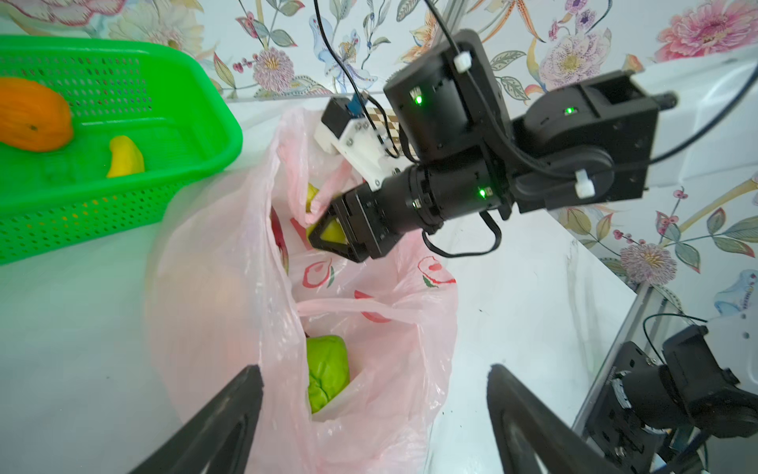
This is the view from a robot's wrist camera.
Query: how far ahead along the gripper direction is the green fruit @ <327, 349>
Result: 110 millimeters.
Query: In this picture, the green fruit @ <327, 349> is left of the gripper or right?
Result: Easy: left.
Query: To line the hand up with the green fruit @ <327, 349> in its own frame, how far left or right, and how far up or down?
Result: Move the gripper 41 millimeters to the left and 112 millimeters down.
